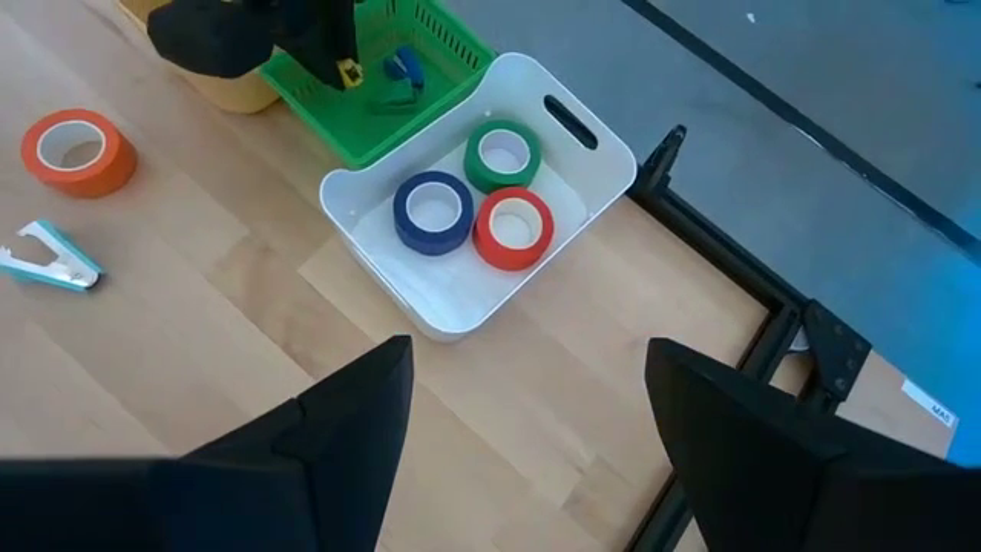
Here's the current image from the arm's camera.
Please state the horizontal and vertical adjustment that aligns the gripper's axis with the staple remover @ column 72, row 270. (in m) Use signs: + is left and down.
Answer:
[0.297, 0.061]
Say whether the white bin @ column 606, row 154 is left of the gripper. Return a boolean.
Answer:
false
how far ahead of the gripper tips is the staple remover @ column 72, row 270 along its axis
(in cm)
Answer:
22.2
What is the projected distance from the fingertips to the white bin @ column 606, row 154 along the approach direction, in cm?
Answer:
28.9
